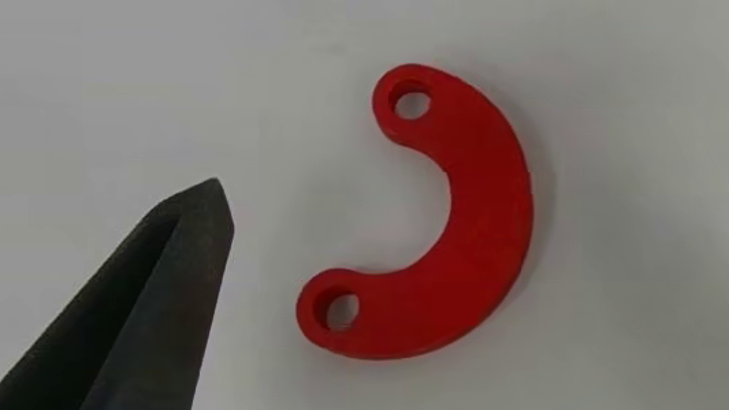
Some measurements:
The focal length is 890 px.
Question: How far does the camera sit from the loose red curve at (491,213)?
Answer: 19.5 centimetres, roughly.

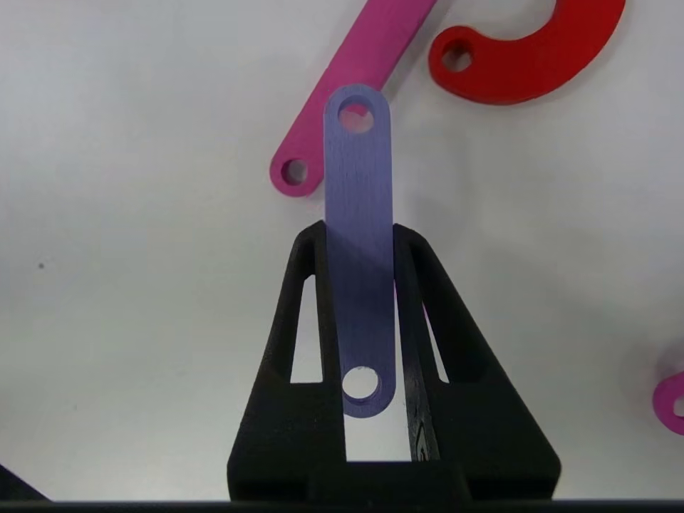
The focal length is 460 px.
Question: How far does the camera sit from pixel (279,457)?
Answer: 6.7 centimetres, roughly.

